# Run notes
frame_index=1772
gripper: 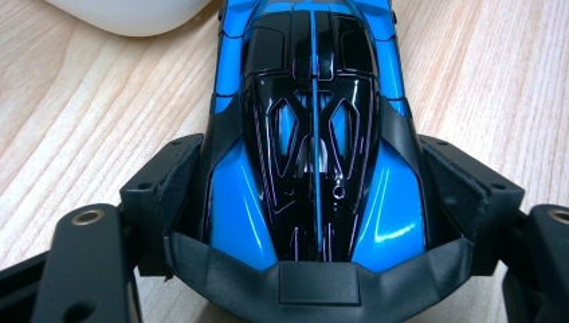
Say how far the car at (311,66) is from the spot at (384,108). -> 24 millimetres.
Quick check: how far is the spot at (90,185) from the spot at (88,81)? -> 49 millimetres.
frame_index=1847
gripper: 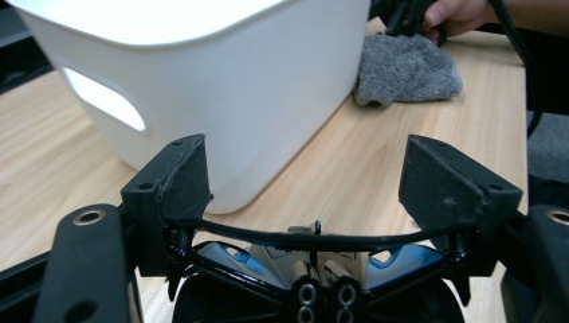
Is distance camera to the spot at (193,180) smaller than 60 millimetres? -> No.
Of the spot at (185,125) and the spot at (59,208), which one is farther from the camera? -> The spot at (59,208).
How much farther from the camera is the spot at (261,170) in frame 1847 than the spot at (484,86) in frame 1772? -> 113 millimetres.
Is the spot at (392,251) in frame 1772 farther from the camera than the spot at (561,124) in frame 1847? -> No.
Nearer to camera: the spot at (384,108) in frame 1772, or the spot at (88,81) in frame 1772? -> The spot at (384,108) in frame 1772.
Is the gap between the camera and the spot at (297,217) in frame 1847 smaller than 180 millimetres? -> No.
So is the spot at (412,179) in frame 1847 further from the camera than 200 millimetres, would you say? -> No.
